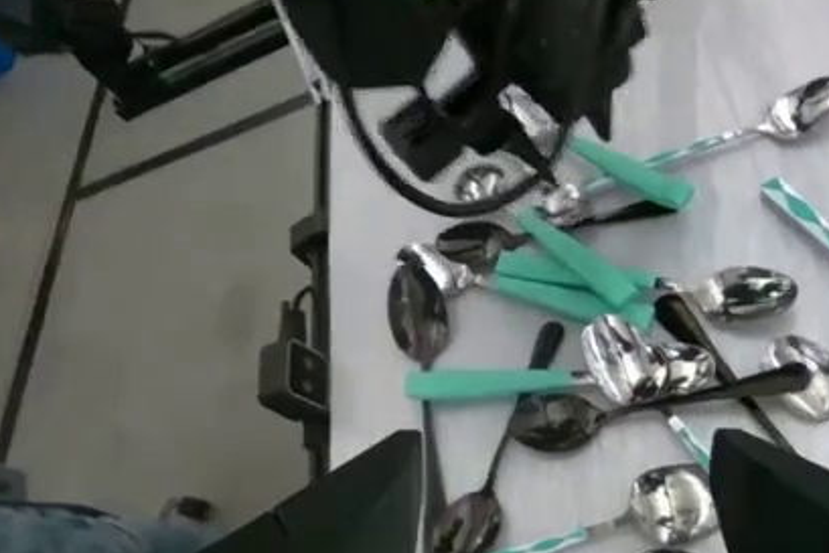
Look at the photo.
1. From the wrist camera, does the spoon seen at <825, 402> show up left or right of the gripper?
Right.
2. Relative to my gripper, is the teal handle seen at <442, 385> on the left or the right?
Left.
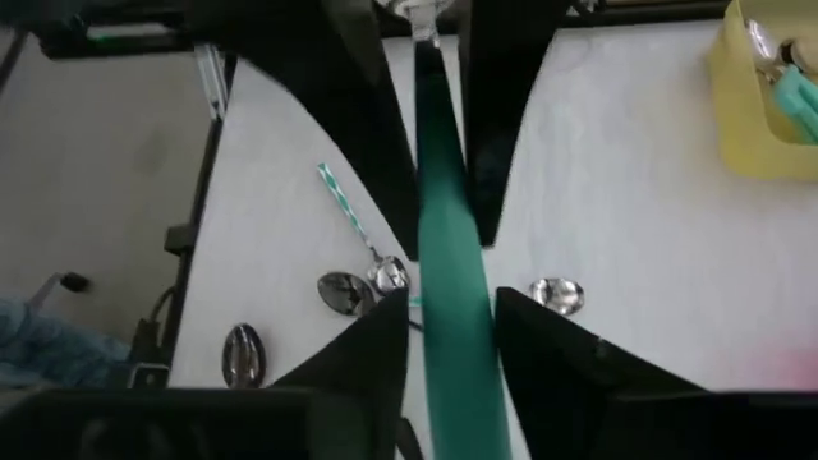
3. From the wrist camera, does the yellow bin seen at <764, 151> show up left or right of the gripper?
Right.
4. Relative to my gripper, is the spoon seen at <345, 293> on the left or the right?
Left.
